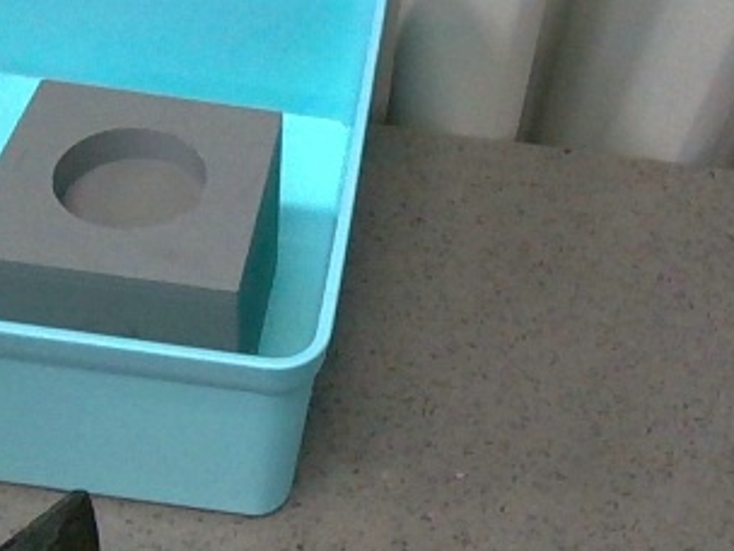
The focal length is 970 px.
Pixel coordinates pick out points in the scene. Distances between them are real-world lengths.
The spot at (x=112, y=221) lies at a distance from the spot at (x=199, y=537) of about one hundred ten millimetres.
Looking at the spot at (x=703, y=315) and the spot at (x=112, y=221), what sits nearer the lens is the spot at (x=112, y=221).
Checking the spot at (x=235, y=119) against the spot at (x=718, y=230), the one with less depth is the spot at (x=235, y=119).
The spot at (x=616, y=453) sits three hundred sixty-four millimetres from the camera.
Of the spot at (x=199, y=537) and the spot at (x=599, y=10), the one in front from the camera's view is the spot at (x=199, y=537).
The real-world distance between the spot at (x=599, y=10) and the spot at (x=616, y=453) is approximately two hundred twenty-six millimetres.
